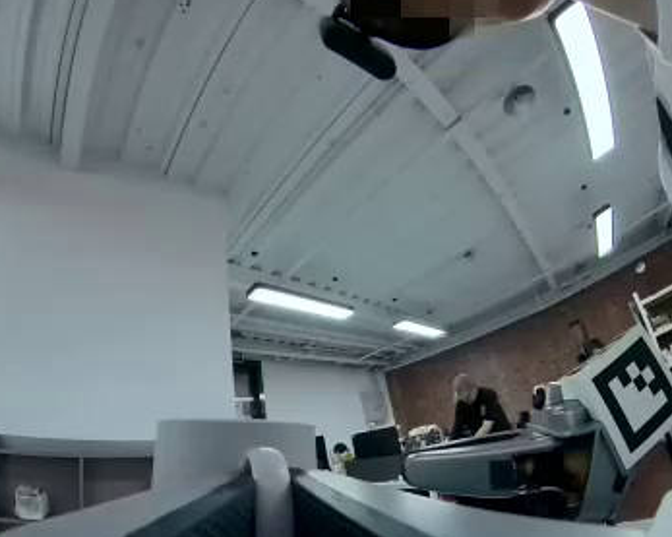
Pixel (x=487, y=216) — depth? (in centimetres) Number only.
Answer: 287.7
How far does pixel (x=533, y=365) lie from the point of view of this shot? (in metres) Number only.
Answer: 4.388
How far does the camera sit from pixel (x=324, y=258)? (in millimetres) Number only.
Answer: 2914
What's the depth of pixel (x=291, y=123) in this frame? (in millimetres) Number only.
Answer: 1724
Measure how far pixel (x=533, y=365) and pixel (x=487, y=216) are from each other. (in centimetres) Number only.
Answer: 308.7
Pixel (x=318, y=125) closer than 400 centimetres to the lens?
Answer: yes
